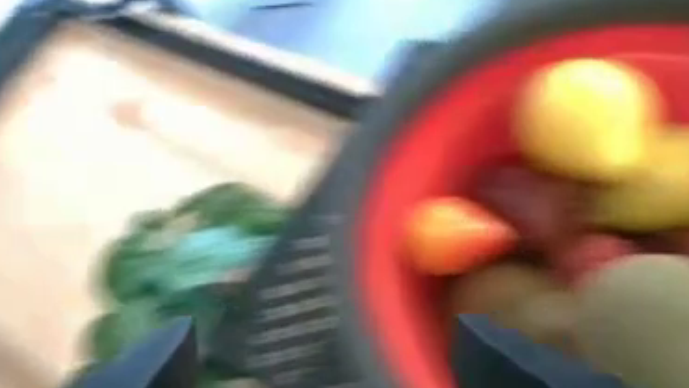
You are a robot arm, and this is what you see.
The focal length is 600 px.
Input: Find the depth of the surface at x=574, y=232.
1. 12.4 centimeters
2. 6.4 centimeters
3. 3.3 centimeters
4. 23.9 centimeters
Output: 4
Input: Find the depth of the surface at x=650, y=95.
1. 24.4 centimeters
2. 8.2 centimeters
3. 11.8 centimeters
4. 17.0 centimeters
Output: 1
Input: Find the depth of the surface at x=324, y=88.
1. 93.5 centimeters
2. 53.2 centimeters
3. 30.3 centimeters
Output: 2
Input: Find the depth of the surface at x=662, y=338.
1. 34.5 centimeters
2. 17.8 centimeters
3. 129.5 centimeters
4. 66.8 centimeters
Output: 2
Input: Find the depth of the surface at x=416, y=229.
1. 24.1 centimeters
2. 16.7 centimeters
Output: 1
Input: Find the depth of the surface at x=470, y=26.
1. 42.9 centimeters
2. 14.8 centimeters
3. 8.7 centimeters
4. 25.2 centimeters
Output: 4
